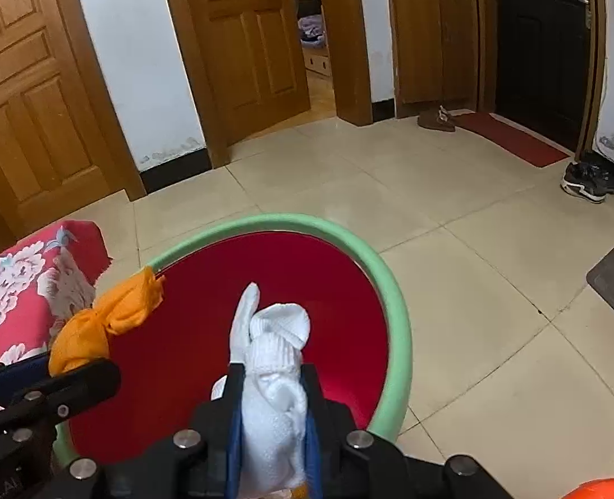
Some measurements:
Give me the range from the camera to the balled white sock @ column 272, row 392. Answer: Around 0.10 metres
For this image, determine the depth of the spot at column 241, row 357. Answer: Around 0.12 metres
From the camera's point of view, which is nearer: the spot at column 343, row 182 or the spot at column 406, row 102? Answer: The spot at column 343, row 182
Work out how far the spot at column 95, row 177 is from the camera's viewpoint. Answer: Around 1.55 metres
Which one's further back, the spot at column 127, row 50 or the spot at column 37, row 206? Answer: The spot at column 37, row 206
